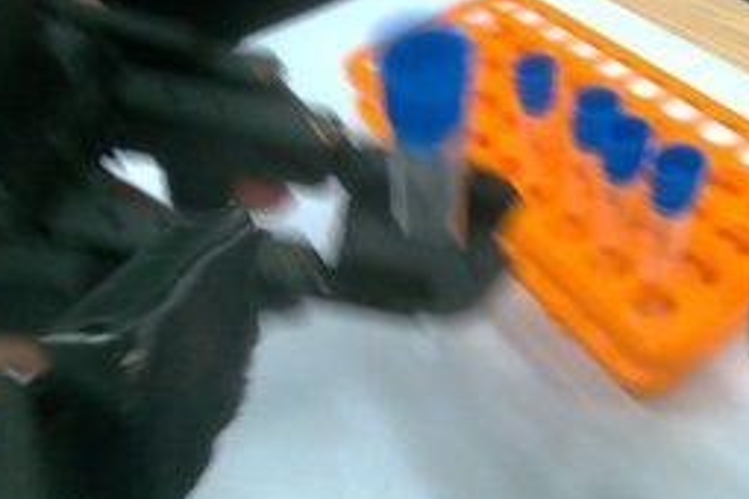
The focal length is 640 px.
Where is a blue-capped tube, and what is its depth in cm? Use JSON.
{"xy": [418, 174], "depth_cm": 13.1}
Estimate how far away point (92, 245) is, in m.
0.115
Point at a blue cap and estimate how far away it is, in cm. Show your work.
Pixel: (679, 171)
Endpoints: (679, 145), (679, 212)
Span in the image = 212 - 145 = 67 px
Actual span: about 2.0 cm
Depth = focal length * actual span / span in the image = 640 * 2.0 / 67 = 19.1 cm
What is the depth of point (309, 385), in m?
0.277
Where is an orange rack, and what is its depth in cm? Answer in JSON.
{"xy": [647, 347], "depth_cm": 22.2}
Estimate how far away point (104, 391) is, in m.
0.060
